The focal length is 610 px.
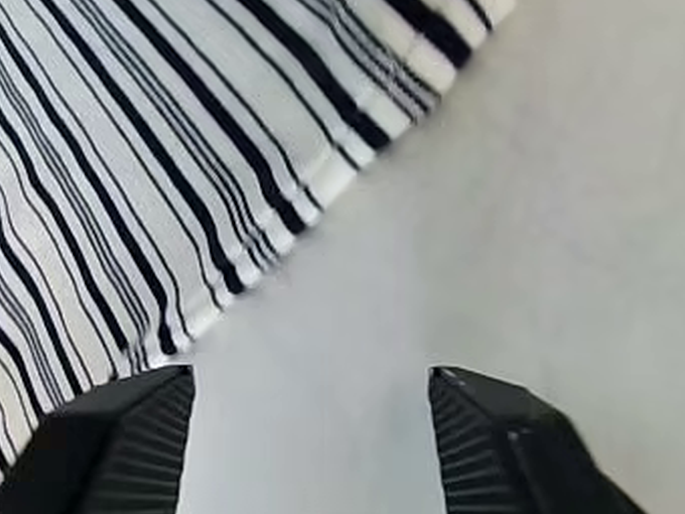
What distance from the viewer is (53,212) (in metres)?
0.19

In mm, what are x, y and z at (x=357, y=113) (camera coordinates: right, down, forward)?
(3, -28, 129)

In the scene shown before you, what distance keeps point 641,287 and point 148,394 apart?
0.08m

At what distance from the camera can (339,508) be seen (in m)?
0.12

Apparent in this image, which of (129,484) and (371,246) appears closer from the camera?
(129,484)

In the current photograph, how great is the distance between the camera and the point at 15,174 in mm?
207

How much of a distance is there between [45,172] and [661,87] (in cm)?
17.0

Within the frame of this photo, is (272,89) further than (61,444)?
Yes

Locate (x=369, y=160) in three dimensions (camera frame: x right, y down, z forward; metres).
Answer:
(0.006, -0.020, 0.131)

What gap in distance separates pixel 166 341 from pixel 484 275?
0.278 feet

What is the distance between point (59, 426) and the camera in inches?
2.68

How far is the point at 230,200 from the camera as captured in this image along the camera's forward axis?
0.15 metres

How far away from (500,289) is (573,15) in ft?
0.16

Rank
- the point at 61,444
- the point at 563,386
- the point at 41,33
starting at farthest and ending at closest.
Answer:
1. the point at 41,33
2. the point at 563,386
3. the point at 61,444

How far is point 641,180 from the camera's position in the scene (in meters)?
0.11

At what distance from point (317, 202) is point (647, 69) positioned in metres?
0.06

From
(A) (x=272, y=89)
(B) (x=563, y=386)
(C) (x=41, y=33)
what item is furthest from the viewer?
(C) (x=41, y=33)

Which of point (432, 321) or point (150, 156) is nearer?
point (432, 321)

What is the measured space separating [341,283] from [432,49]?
0.05 metres

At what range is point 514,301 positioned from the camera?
111mm

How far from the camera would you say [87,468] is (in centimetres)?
6.1

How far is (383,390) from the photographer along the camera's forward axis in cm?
12.0

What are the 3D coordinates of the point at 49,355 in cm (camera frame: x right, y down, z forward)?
(-8.9, 3.0, 18.0)
